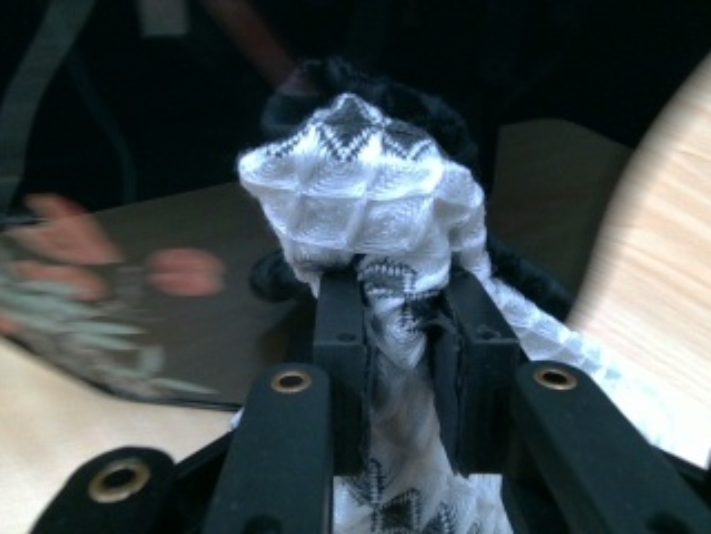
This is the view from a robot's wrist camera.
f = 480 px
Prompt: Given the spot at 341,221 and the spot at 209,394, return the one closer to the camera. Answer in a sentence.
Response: Of the spot at 341,221 and the spot at 209,394, the shallower in depth is the spot at 341,221.

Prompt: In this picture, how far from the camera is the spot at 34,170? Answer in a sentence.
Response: The spot at 34,170 has a depth from the camera of 10.0 centimeters.

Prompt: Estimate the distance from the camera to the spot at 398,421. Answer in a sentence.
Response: Measured from the camera, the spot at 398,421 is 8.6 centimeters away.

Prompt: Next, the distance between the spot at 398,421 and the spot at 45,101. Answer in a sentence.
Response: The spot at 398,421 and the spot at 45,101 are 8.8 centimeters apart.

